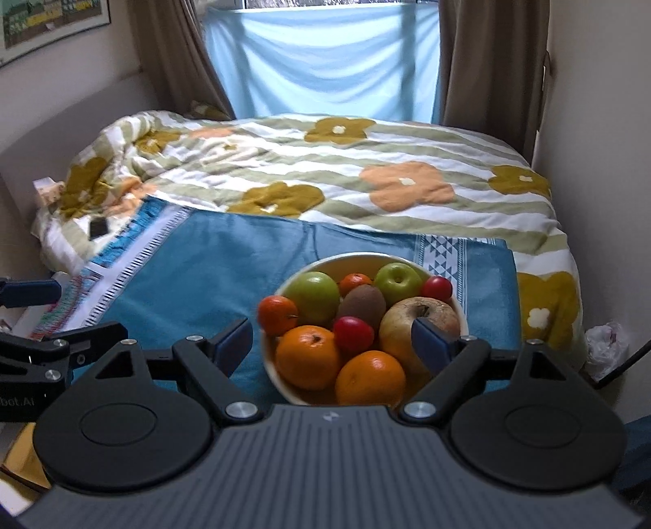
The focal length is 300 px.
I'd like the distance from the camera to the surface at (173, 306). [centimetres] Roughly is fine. 35 cm
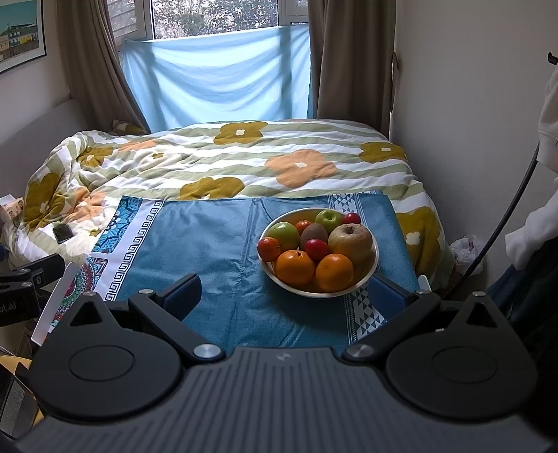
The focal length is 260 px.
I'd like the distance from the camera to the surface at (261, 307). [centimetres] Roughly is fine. 37 cm
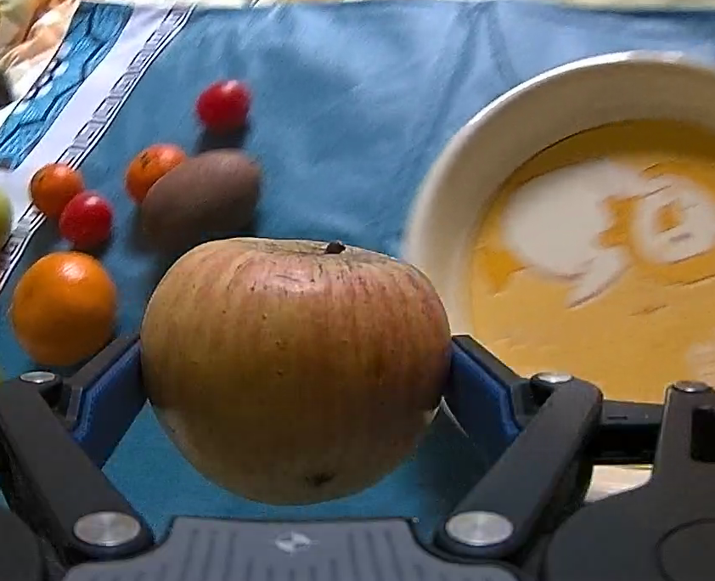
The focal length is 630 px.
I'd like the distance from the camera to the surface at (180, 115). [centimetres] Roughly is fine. 39 cm
